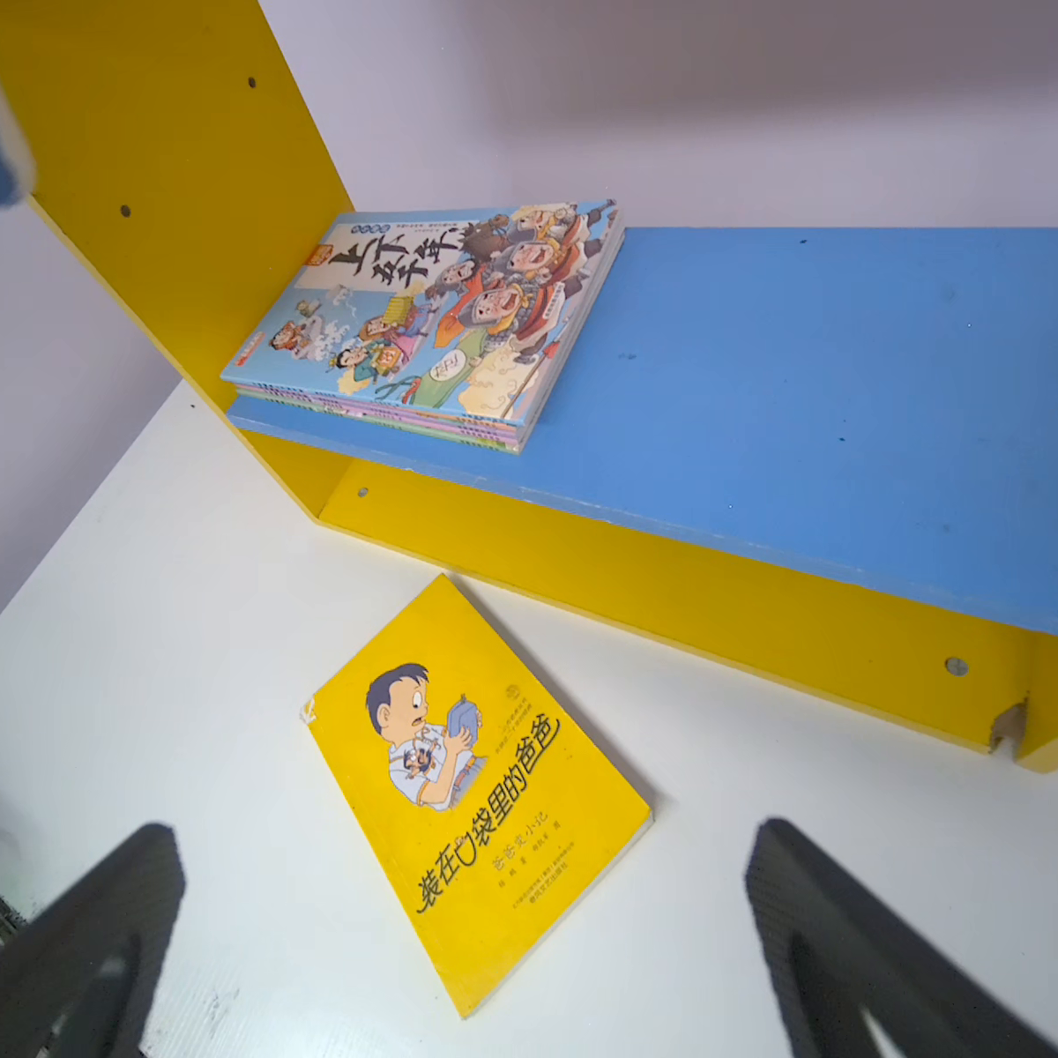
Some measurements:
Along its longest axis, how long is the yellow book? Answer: around 20.8 cm
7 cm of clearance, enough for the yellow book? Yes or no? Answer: no
